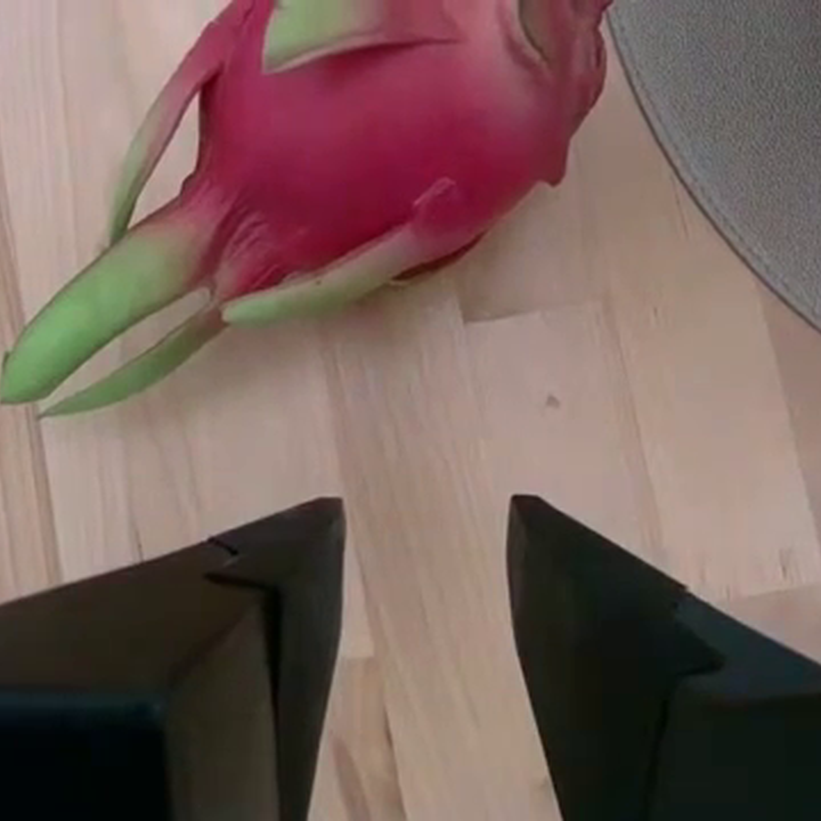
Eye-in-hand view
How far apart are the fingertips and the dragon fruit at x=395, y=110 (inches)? 3.7 in
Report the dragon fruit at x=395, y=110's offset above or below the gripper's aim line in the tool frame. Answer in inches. 2.4 in up
